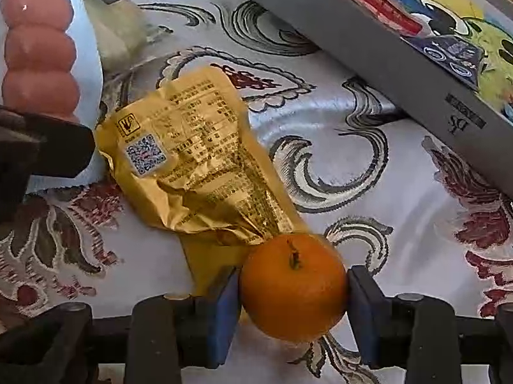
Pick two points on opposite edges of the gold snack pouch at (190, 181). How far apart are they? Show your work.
Physical span ≈ 5.6 cm
Edges: (137, 213), (257, 143)
Span in the image = √((257 − 137)² + (213 − 143)²) = 139 px
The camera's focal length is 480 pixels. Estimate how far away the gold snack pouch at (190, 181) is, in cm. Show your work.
Distance = focal length × physical span / span in the image = 480 × 5.6 / 139 = 19.3 cm
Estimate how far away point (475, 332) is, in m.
0.088
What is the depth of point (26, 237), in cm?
14.9
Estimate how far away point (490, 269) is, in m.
0.207
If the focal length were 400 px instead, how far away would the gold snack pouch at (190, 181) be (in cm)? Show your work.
Distance = focal length × physical span / span in the image = 400 × 5.6 / 139 = 16.1 cm
